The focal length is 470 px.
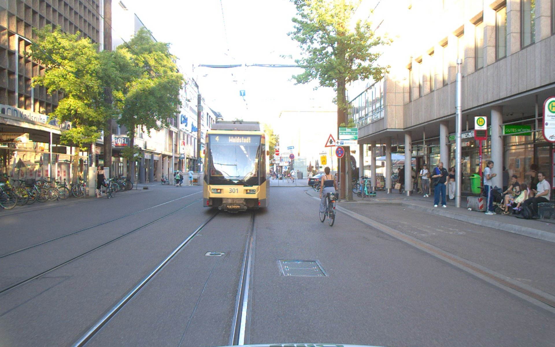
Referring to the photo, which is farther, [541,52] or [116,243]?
[541,52]

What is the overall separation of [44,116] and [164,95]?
8.07m

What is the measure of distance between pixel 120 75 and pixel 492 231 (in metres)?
21.5

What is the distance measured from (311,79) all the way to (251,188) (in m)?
9.51

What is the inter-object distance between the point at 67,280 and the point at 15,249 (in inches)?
142

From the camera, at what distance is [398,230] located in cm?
1333

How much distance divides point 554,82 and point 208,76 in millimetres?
12844

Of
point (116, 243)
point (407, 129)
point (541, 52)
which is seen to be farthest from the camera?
point (407, 129)

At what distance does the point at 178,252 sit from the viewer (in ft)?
30.2

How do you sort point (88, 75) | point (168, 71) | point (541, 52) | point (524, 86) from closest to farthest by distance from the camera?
point (541, 52) → point (524, 86) → point (88, 75) → point (168, 71)

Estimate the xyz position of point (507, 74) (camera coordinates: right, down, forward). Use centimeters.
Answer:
(795, -322, 1643)

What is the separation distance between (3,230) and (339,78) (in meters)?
16.7

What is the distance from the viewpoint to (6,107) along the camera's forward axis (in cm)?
2327

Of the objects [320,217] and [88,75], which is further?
[88,75]

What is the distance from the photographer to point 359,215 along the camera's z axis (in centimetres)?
1773

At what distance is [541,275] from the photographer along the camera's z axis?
288 inches

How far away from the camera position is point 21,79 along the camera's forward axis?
27.7 metres

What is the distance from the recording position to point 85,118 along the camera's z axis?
24101mm

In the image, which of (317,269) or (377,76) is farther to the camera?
(377,76)

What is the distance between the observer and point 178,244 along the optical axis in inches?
402

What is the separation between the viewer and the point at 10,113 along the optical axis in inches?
934

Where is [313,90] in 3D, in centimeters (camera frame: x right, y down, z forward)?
(176, -431, 2616)

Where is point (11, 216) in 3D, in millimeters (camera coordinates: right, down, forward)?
(-9167, 1466, 15818)
